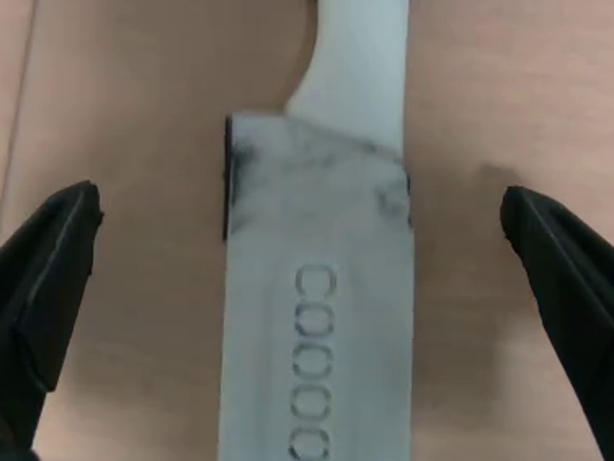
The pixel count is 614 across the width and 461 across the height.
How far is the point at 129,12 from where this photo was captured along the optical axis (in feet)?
0.540

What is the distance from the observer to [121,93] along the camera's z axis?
163 millimetres

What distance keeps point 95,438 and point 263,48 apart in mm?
128

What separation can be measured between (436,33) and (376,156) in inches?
2.63

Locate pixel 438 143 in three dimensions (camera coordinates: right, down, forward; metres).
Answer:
(0.041, -0.028, 0.170)

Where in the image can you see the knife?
(315, 347)

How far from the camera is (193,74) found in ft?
0.539

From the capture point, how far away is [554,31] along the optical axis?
0.176 m

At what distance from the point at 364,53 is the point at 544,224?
2.47 inches

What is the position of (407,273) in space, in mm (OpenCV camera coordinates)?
(25, 11, 138)

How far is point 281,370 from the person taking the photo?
13.2 centimetres

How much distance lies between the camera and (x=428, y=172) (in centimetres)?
16.9

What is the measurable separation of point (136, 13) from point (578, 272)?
146 millimetres

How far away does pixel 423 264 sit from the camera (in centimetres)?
16.4

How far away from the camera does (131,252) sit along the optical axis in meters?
0.156
